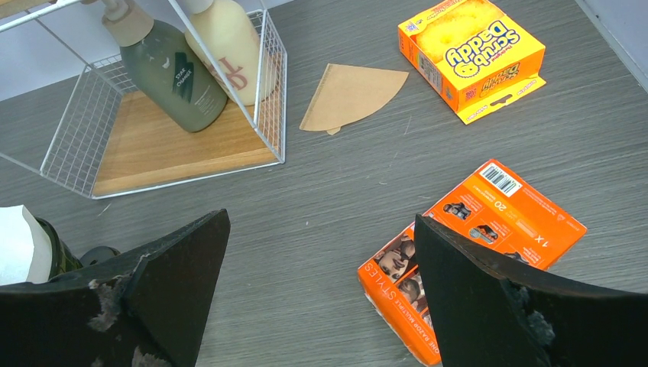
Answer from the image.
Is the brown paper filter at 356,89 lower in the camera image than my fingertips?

no

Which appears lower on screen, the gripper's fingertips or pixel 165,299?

pixel 165,299

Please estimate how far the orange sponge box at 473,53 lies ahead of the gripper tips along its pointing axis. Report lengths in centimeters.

26.2 cm

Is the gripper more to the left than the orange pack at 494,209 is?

yes

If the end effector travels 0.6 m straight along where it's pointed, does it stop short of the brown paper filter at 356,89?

no

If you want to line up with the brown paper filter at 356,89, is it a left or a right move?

right

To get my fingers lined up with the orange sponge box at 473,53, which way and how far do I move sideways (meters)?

right 0.166 m

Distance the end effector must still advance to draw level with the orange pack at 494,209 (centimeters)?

9.3 cm

